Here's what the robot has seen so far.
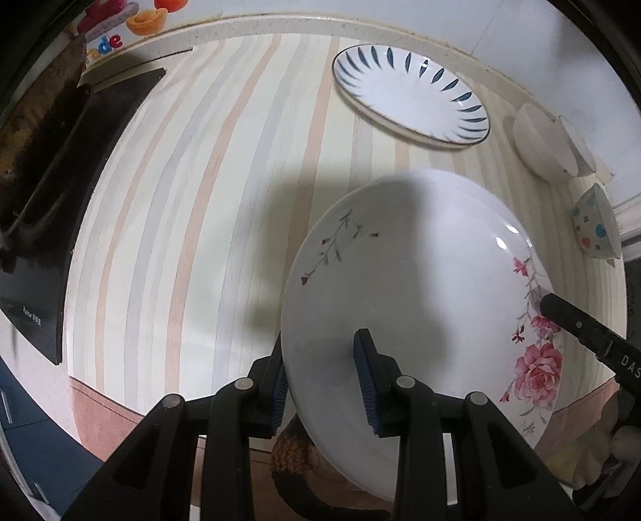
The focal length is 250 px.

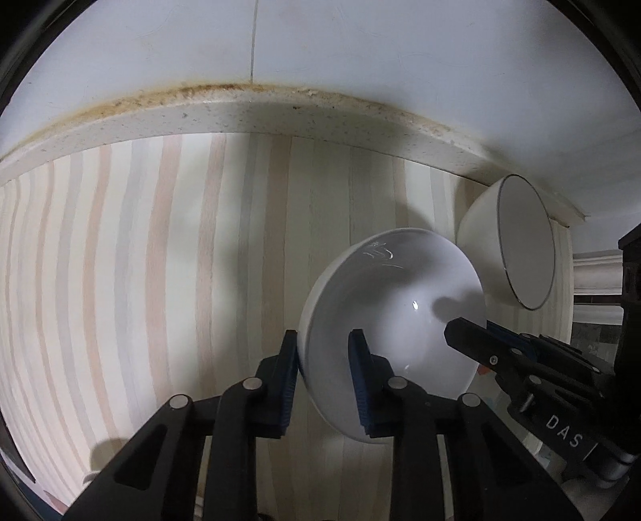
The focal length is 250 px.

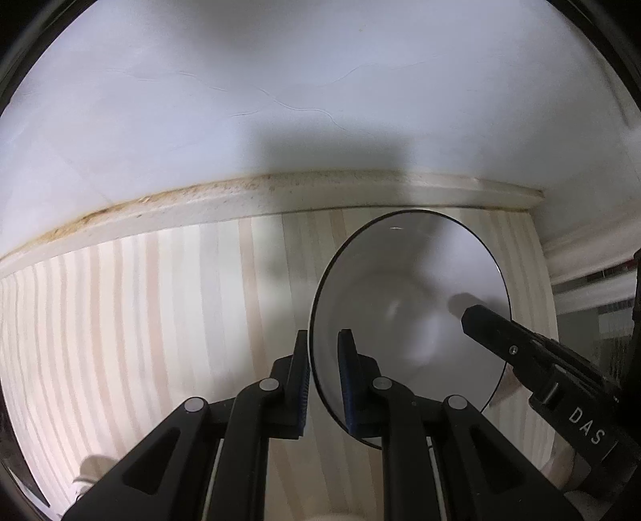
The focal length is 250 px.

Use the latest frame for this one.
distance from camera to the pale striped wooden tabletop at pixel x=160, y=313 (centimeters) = 17.7
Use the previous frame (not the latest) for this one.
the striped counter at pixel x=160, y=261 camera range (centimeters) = 14.0
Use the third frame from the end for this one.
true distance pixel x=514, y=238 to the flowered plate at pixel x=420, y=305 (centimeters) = 9.5
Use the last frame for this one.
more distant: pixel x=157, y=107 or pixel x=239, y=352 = pixel x=239, y=352
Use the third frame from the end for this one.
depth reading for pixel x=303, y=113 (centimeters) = 20.5
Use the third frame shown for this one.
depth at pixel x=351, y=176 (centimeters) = 20.6
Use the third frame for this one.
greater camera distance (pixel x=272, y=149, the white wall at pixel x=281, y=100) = pixel x=272, y=149
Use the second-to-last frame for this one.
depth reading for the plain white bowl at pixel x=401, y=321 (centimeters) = 14.3
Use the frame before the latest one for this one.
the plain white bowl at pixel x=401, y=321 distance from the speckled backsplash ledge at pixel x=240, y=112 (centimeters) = 18.8
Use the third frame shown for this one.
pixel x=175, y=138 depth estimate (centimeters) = 13.1
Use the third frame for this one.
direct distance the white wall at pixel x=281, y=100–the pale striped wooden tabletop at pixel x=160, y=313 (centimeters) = 19.0
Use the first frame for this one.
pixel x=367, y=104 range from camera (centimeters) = 19.8
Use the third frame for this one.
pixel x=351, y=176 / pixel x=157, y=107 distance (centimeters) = 16.6
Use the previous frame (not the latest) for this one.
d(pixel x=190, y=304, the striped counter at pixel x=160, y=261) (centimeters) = 3.6
